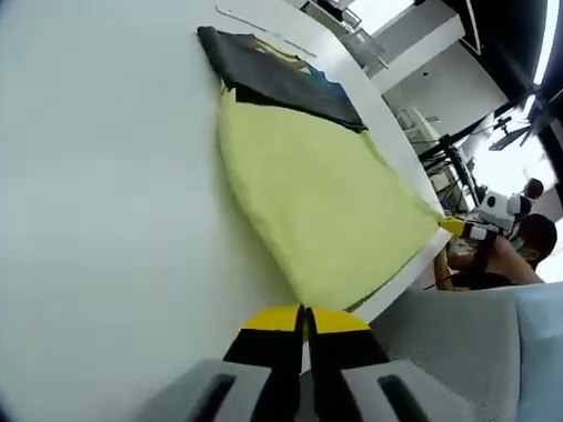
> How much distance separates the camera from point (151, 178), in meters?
0.150 meters
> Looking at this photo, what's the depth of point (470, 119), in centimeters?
325.1 centimeters
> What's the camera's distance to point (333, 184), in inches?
10.5 inches
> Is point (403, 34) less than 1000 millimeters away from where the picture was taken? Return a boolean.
False
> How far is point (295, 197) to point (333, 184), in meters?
0.067 meters
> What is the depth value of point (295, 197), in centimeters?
22.3 centimeters
